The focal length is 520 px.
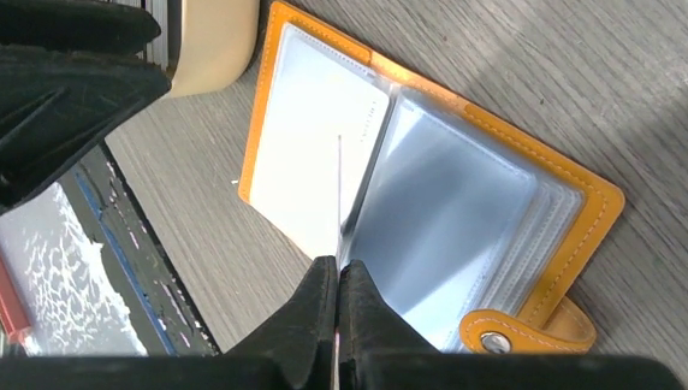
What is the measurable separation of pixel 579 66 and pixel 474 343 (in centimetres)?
8.9

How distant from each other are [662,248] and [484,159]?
56mm

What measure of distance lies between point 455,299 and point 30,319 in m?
0.71

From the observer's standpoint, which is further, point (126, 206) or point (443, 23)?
point (126, 206)

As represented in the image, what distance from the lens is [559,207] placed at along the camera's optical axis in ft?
0.51

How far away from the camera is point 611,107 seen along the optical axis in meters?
0.15

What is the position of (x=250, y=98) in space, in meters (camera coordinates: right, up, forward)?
(-0.046, 0.048, 0.258)

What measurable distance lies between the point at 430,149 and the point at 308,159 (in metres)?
0.07

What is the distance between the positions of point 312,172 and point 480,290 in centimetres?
8.9

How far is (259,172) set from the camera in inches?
9.99

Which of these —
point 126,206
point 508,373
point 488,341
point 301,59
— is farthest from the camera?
point 126,206

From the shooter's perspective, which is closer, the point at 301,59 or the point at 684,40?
the point at 684,40

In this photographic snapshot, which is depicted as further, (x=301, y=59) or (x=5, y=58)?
(x=301, y=59)

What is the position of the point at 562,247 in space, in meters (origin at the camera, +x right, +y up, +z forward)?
(0.068, -0.016, 0.160)

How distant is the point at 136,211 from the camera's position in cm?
38.6

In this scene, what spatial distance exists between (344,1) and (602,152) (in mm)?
110

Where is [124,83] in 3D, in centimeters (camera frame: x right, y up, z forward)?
(-8.0, 4.1, 19.1)

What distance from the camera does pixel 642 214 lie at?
0.481 ft

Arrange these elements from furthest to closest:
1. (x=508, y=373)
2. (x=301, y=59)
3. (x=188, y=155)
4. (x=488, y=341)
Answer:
(x=188, y=155) > (x=301, y=59) > (x=488, y=341) > (x=508, y=373)

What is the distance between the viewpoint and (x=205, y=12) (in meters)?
0.21

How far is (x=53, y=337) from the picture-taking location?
649 mm

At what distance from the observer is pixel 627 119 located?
0.14 m

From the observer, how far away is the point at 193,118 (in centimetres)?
30.1
